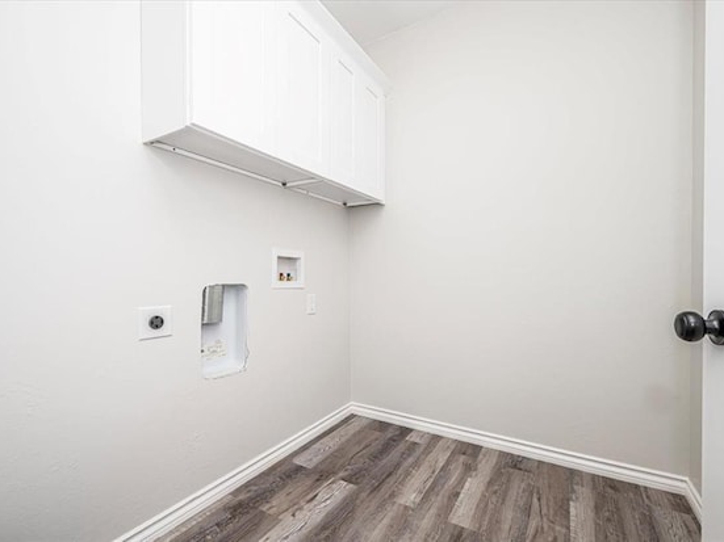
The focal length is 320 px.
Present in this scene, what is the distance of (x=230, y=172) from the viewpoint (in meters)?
1.56

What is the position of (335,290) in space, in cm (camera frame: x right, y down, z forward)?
(-18, 14, 227)

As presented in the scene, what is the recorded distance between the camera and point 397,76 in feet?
7.23

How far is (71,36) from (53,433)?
4.29 feet

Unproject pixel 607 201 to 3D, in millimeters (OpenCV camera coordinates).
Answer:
(1254, -354, 1561)

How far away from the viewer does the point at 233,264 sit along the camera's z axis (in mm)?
1575

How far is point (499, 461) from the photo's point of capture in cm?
173

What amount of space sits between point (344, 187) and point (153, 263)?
1.02 meters

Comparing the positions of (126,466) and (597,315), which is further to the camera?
(597,315)

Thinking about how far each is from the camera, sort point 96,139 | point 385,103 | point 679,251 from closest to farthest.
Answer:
point 96,139, point 679,251, point 385,103

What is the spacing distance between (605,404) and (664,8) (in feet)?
6.35

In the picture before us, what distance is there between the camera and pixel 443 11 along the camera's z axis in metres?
2.03

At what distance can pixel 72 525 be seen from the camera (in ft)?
3.57

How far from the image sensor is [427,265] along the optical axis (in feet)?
6.78

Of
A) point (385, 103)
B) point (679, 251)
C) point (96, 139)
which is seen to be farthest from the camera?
point (385, 103)

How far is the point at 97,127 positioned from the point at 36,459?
110cm

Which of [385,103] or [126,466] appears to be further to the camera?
[385,103]

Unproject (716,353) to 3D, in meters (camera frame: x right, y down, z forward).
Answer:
(0.63, 0.15, 0.54)

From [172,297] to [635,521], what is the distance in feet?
7.05

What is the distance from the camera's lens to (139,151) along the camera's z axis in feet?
4.09

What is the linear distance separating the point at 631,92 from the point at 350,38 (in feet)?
4.83

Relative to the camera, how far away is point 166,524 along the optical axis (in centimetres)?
130

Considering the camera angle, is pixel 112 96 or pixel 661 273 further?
pixel 661 273
